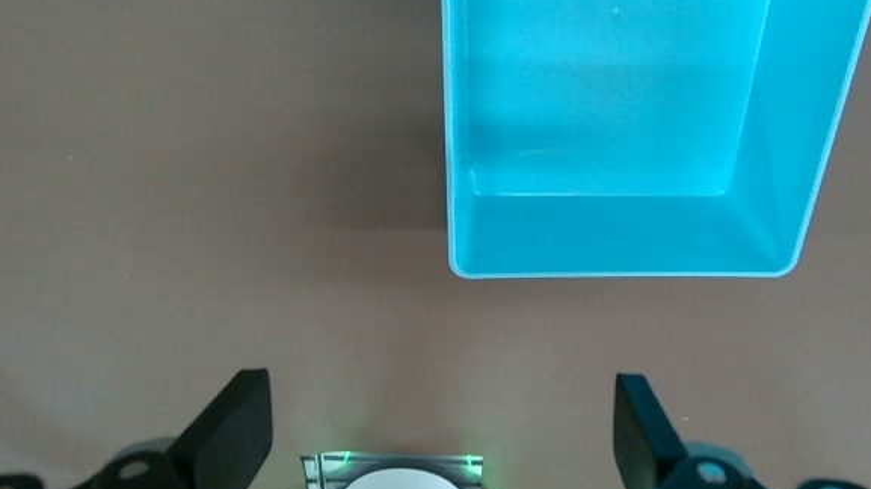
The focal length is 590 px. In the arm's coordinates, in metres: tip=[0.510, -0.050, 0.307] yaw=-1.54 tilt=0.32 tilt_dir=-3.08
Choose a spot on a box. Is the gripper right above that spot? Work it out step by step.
Box: pixel (846, 39)
Spot straight below the gripper: (464, 84)
Gap right in the picture ≈ 0.226 m
Gap up in the picture ≈ 0.052 m
Picture right, in the arm's axes = (cos(yaw), sin(yaw)) = (cos(-1.54), sin(-1.54)) = (0.031, -1.000)
Picture up, in the arm's axes = (-sin(yaw), cos(yaw)) = (1.000, 0.031)
Move = gap right * picture right + gap up * picture up = 0.226 * (0.031, -1.000) + 0.052 * (1.000, 0.031) = (0.059, -0.224) m
New position = tip + move = (0.510, -0.050) + (0.059, -0.224) = (0.569, -0.274) m
Length of the move = sqrt(0.059^2 + (-0.224)^2) = 0.232 m
Lined up (within 0.02 m)? 0.232 >= 0.02, so no
